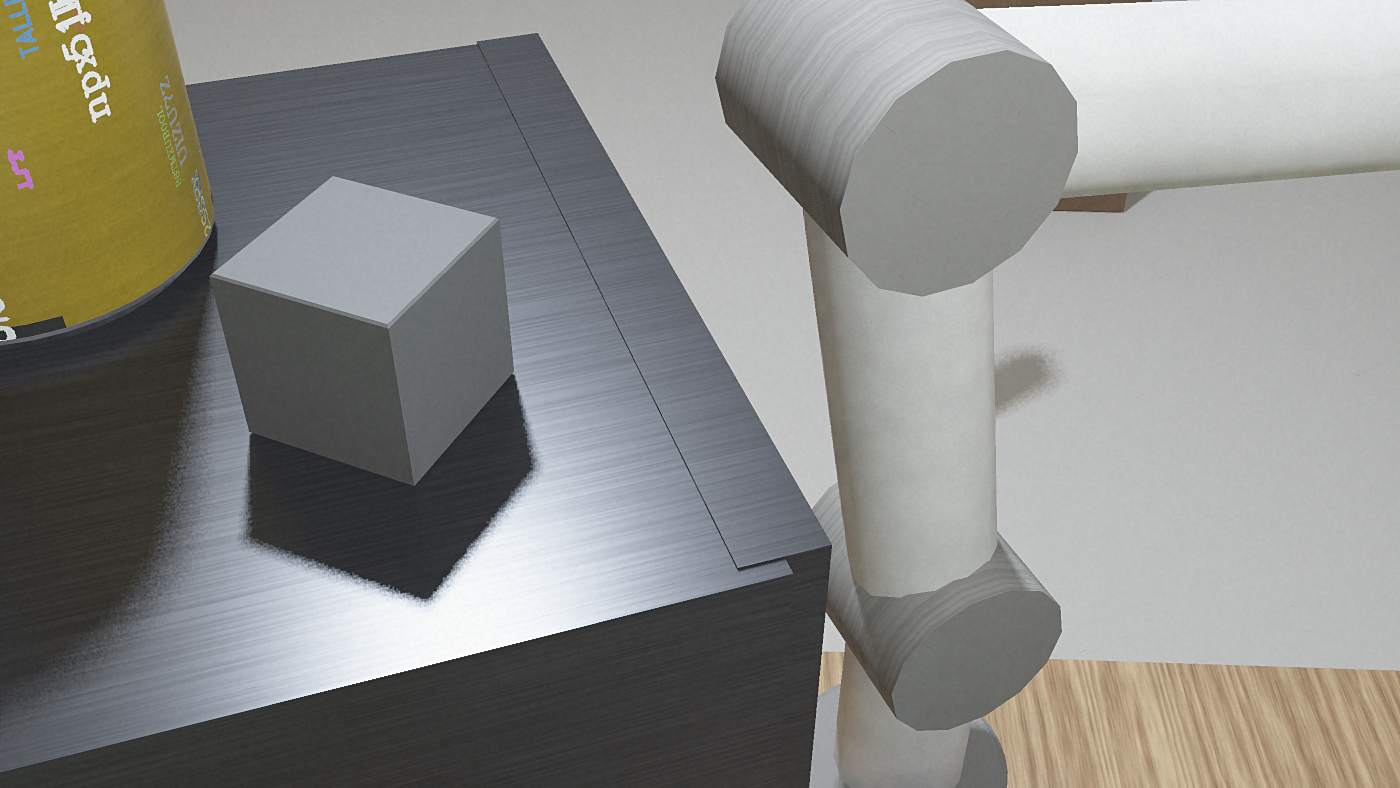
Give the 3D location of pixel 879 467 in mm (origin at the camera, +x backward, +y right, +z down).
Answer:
(-557, 70, 29)

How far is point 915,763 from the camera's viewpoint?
0.685 metres

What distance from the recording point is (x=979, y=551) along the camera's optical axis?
601 mm

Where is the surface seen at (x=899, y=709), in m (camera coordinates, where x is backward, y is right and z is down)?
(-0.618, 0.087, 0.137)

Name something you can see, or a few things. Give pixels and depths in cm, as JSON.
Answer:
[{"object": "cube", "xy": [368, 326], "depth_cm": 22.1}]

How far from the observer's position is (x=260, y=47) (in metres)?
2.874

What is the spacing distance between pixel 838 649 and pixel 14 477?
58.63 inches

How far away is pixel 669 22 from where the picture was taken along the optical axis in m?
2.977

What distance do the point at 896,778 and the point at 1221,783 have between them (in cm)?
19.9

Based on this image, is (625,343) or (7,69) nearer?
(7,69)

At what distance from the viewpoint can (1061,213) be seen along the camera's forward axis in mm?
2416

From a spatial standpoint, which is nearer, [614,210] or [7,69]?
[7,69]

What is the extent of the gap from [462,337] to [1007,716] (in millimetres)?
625

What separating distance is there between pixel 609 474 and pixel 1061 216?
2276 mm

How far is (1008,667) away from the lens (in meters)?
0.635

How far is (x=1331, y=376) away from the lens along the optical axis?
6.824 ft

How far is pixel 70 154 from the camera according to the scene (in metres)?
0.250

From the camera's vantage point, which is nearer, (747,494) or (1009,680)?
(747,494)
